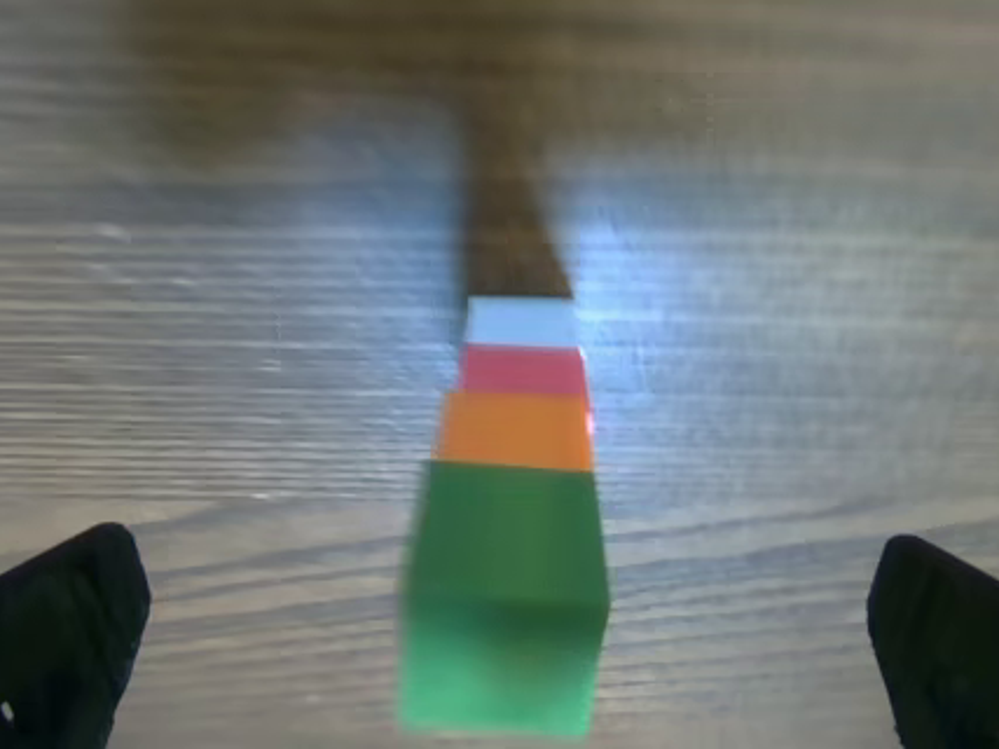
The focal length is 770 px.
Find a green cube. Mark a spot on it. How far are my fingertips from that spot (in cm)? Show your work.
Where the fingertips would meet: pixel (504, 571), depth ~ 9.9 cm
Green cube: pixel (508, 581), depth ~ 9.5 cm
Forward = object depth - fingertip depth = 9.5 - 9.9 = -0.4 cm
Right of the fingertips ~ 0.1 cm
Down from the fingertips ~ 0.0 cm
Straight-line distance = sqrt(forward**2 + right**2 + down**2) = sqrt((-0.4)**2 + 0.1**2 + 0.0**2) = 0.4 cm
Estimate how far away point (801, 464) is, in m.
0.209
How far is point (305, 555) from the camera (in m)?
0.225
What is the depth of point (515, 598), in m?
0.093
